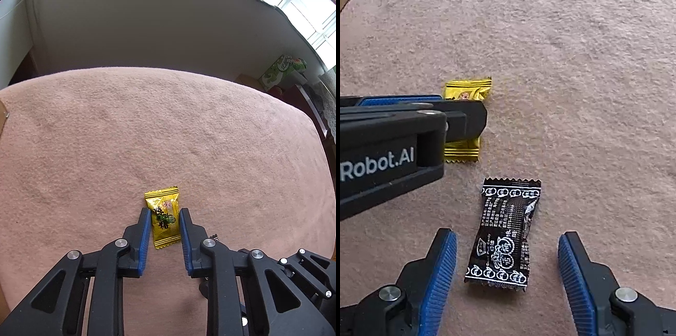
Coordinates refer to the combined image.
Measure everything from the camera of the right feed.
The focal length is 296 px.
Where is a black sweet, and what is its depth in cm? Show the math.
Position in the image: (505, 234)
Edges: (495, 286), (510, 179)
Apparent size = √((510 - 495)² + (286 - 179)²) = 108 px
Physical size ≈ 5.6 cm
Depth = focal length · physical size / apparent size = 296 · 5.6 / 108 = 15.3 cm
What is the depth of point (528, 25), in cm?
19.6
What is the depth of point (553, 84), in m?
0.178
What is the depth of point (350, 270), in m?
0.172
